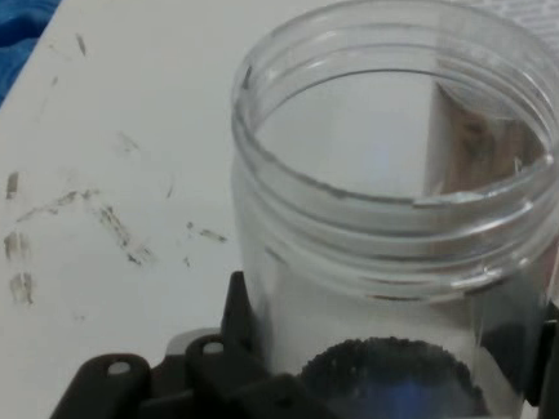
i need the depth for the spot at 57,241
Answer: 39.6 centimetres
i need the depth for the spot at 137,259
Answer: 38.3 centimetres
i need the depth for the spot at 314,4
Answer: 57.1 centimetres
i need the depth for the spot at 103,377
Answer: 13.7 centimetres
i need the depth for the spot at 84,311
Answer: 36.0 centimetres
